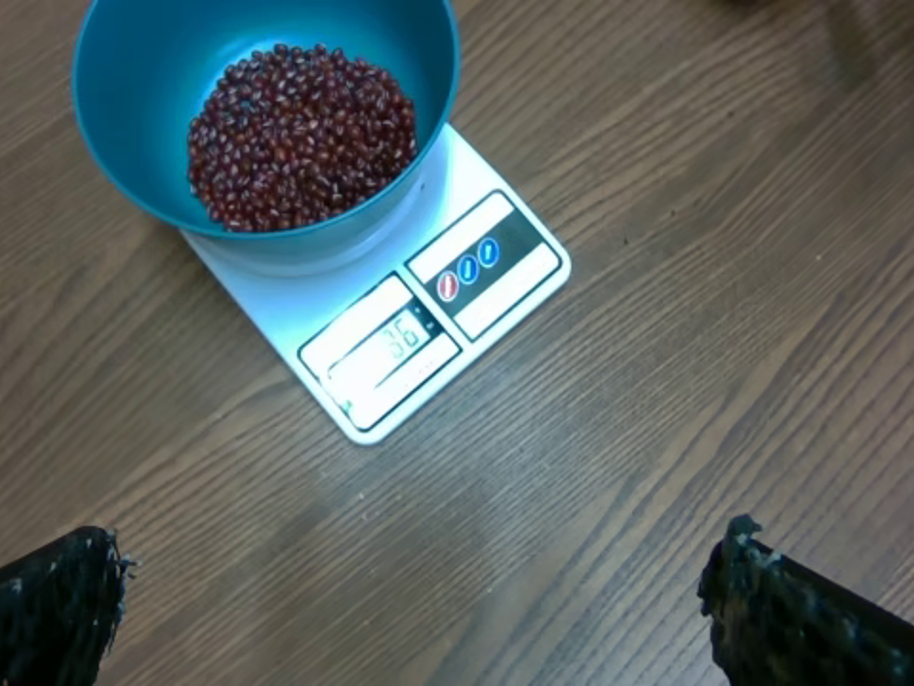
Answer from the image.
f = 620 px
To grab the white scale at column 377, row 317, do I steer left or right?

left

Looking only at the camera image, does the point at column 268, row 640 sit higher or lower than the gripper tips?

lower

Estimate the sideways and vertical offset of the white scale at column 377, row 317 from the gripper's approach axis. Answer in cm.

left 2.3 centimetres; down 5.8 centimetres

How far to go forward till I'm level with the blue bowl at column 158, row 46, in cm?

26.9 centimetres

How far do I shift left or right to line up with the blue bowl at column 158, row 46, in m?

left 0.131 metres

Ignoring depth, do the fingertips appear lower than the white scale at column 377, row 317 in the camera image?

yes

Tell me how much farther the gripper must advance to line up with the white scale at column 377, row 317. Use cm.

22.7 centimetres

